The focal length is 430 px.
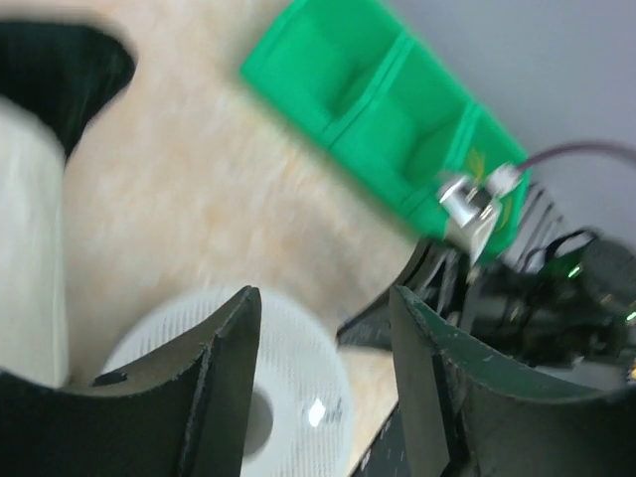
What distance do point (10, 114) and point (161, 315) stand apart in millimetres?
151

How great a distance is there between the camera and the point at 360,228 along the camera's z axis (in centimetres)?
49.9

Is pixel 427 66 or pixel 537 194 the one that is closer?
pixel 427 66

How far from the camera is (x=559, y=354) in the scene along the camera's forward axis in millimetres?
403

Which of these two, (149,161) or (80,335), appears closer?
(80,335)

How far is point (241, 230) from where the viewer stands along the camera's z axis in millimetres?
423

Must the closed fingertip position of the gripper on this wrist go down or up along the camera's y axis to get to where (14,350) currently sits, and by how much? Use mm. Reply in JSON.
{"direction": "down", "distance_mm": 33}

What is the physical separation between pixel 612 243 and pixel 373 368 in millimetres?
257

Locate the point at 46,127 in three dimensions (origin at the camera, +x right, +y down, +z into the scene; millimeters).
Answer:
(-153, -62, 241)

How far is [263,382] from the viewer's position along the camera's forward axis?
327mm

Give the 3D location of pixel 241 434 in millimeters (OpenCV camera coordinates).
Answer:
(-20, 51, 111)

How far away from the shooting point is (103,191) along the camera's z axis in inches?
14.41

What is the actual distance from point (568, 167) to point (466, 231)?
449mm

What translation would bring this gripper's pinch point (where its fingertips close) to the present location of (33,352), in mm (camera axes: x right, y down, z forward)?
(-148, 39, 70)

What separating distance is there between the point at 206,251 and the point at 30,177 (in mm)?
186

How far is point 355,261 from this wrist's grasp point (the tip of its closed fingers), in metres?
0.34

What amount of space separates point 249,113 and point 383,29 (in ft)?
0.65

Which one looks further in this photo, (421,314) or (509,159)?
(509,159)

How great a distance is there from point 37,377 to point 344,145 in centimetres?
34.3

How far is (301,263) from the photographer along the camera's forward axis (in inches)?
17.61

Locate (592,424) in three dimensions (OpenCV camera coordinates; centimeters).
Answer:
(2.5, 1.7, 3.9)

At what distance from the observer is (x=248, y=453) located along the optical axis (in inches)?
12.20

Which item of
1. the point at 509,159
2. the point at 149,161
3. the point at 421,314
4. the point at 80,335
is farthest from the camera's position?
the point at 509,159

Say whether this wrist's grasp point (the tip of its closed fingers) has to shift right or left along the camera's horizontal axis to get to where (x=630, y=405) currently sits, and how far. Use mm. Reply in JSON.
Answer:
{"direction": "right", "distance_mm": 23}

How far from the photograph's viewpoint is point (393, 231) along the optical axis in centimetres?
52.4

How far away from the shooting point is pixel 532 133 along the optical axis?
67.8 cm

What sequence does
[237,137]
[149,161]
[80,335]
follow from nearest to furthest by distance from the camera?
[80,335]
[149,161]
[237,137]
